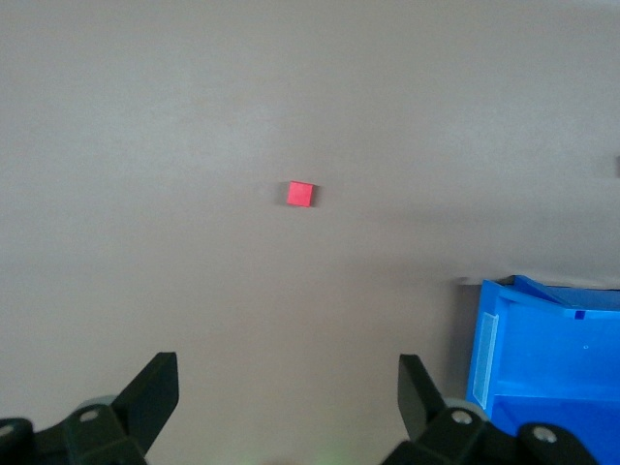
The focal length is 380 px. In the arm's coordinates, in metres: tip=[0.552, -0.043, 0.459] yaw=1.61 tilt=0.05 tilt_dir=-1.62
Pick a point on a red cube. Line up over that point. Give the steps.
Red cube: pixel (300, 194)
Spot straight below the gripper: (320, 251)
Error right in the image ≈ -0.028 m
Error up in the image ≈ 0.092 m
Image right, in the arm's axes = (cos(yaw), sin(yaw)) = (cos(1.61), sin(1.61)) = (-0.039, 0.999)
Image up, in the arm's axes = (-sin(yaw), cos(yaw)) = (-0.999, -0.039)
Move = error right × image right + error up × image up = -0.028 × (-0.039, 0.999) + 0.092 × (-0.999, -0.039) = (-0.091, -0.032) m
Goal = tip + move = (0.552, -0.043) + (-0.091, -0.032) = (0.461, -0.075) m
Distance to move = √((-0.091)² + (-0.032)²) = 0.096 m
Lined up before moving (within 0.02 m)? 0.096 ≥ 0.02, so no
